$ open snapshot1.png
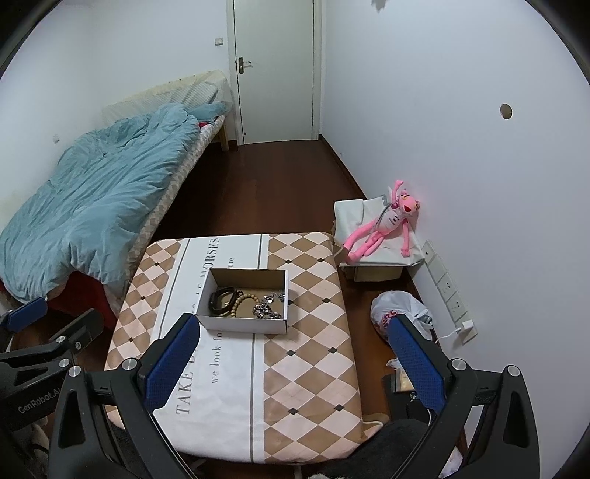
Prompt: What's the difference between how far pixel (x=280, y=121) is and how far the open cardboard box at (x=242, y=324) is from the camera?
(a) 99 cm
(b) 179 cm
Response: b

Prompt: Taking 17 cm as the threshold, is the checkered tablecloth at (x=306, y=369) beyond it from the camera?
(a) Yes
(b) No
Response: a

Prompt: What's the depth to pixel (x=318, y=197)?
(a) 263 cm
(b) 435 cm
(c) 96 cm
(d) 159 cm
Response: d

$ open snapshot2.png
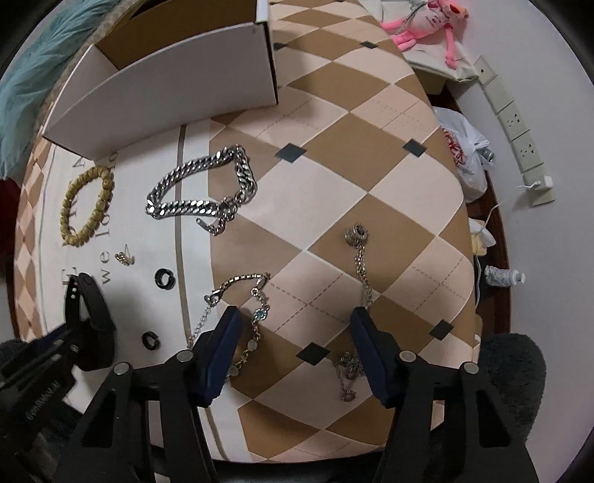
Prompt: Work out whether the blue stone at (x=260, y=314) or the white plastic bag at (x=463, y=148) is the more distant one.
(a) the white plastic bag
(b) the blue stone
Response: a

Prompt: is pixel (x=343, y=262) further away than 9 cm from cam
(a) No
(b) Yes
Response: b

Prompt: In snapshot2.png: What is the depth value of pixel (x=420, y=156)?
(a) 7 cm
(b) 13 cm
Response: b

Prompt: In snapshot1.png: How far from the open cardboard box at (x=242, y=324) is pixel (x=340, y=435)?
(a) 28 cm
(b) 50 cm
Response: a

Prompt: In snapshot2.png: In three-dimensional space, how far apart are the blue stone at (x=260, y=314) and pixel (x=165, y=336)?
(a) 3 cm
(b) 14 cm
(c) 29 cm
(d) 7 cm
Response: d

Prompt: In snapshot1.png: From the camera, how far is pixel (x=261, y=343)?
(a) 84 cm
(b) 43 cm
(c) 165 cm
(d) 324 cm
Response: b

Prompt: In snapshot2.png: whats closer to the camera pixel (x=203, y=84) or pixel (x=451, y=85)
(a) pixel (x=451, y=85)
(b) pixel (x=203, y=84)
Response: b

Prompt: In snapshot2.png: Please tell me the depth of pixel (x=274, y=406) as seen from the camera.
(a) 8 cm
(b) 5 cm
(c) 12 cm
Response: c

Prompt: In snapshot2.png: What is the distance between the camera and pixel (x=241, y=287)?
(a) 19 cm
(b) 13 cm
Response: b

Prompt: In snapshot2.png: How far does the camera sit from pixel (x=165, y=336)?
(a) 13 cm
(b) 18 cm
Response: a

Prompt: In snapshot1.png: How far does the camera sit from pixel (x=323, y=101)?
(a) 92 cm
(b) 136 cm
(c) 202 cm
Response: c

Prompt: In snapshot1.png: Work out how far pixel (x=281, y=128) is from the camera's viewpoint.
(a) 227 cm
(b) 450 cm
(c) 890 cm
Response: a

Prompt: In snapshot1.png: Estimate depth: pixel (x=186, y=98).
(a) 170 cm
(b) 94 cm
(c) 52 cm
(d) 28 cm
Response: a

